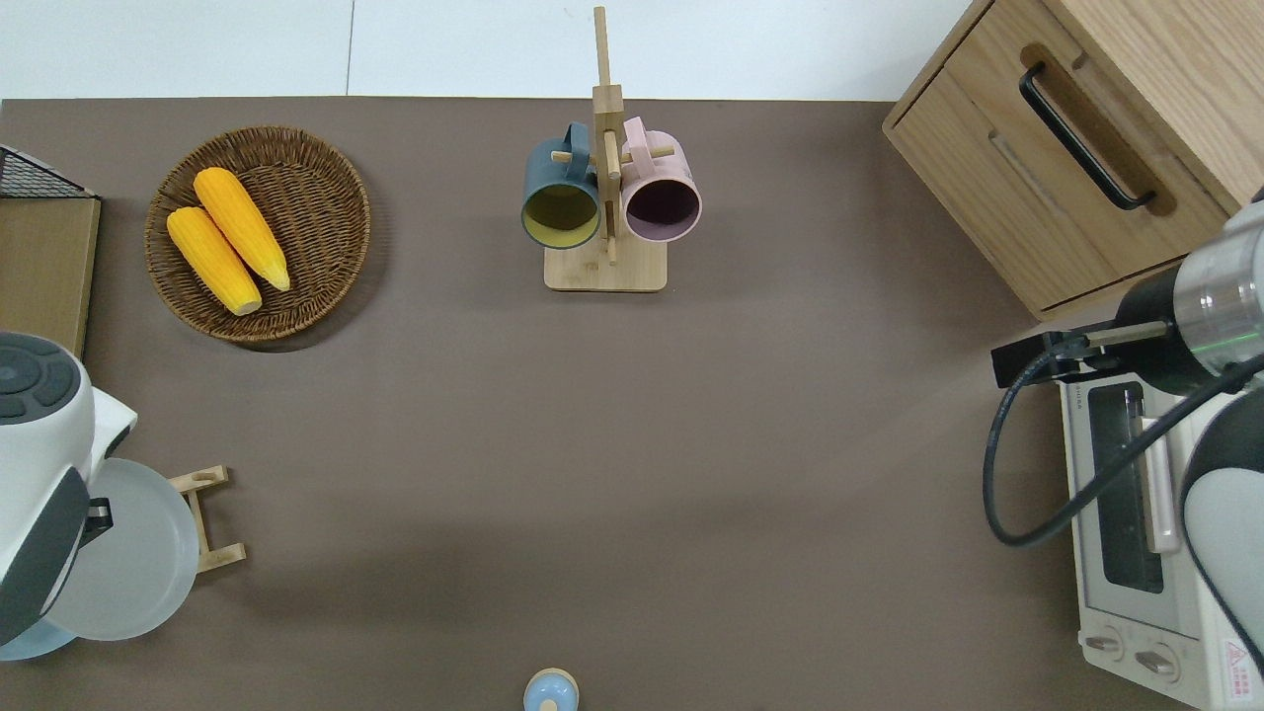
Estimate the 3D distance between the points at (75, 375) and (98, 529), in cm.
27.0
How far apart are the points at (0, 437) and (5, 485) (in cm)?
2.6
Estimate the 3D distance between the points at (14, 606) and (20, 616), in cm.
1.0
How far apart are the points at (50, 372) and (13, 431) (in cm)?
3.9
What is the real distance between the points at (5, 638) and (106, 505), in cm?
25.4
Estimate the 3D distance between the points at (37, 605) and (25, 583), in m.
0.019
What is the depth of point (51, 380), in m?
0.393
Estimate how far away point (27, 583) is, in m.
0.375
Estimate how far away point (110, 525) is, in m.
0.597
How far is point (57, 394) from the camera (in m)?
0.392
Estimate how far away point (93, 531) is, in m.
0.593
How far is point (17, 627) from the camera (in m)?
0.380
